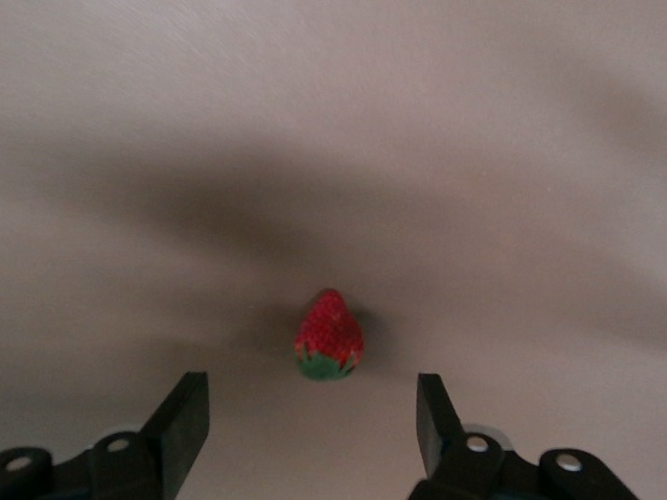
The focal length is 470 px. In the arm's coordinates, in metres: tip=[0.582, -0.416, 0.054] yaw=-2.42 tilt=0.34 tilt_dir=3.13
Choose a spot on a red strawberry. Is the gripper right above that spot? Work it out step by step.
Red strawberry: at (328, 340)
Going straight down, the gripper lands at: (288, 317)
Gap right in the image ≈ 0.014 m
Gap up in the image ≈ -0.003 m
Image right, in the arm's axes = (cos(yaw), sin(yaw)) = (cos(-2.42), sin(-2.42)) = (-0.751, -0.661)
Image up, in the arm's axes = (-sin(yaw), cos(yaw)) = (0.661, -0.751)
Move = gap right · image right + gap up · image up = 0.014 · (-0.751, -0.661) + (-0.003) · (0.661, -0.751) = (-0.012, -0.007) m
Goal = tip + move = (0.582, -0.416) + (-0.012, -0.007) = (0.570, -0.423) m
Length of the move = √((-0.012)² + (-0.007)²) = 0.014 m
Lined up (within 0.02 m)? 0.014 < 0.02, so yes
